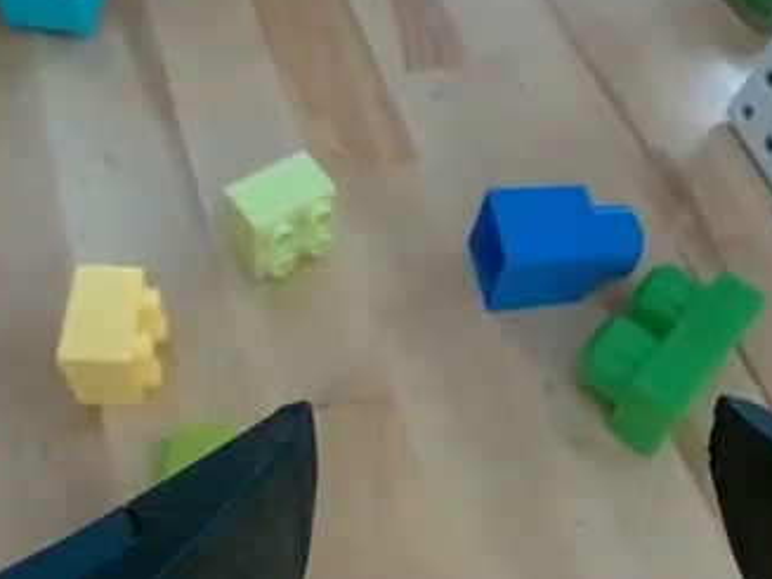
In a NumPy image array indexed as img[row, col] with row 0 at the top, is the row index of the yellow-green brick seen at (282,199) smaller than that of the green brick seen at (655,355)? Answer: Yes
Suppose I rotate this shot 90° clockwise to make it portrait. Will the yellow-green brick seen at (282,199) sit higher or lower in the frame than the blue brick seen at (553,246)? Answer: Higher
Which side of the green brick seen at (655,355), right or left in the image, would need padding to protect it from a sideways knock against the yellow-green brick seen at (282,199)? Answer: Left
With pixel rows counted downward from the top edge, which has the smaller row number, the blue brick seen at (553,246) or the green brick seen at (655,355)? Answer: The blue brick
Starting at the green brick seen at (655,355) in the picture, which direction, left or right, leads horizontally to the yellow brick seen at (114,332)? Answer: Left
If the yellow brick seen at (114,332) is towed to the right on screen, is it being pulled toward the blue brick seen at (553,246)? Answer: Yes
